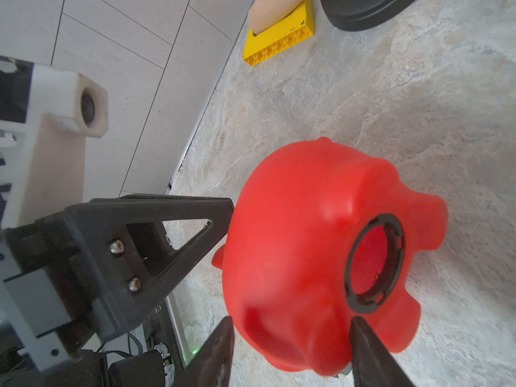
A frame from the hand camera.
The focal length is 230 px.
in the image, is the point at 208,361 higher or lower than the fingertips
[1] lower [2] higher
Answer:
1
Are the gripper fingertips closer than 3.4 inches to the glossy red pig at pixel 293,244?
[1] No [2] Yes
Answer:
2
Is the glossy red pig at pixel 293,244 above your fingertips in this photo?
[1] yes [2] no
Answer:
1
